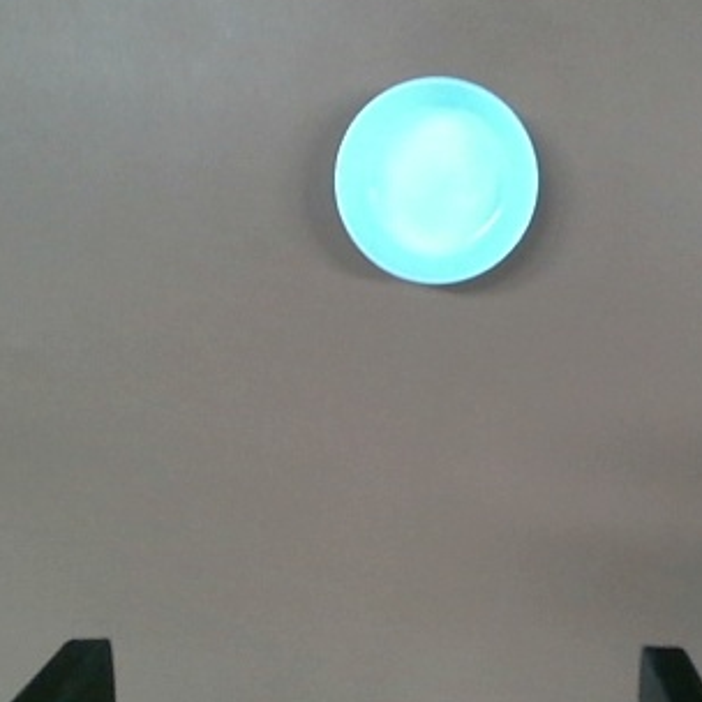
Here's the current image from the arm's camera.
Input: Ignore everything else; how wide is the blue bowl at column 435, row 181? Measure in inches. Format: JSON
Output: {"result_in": 5}
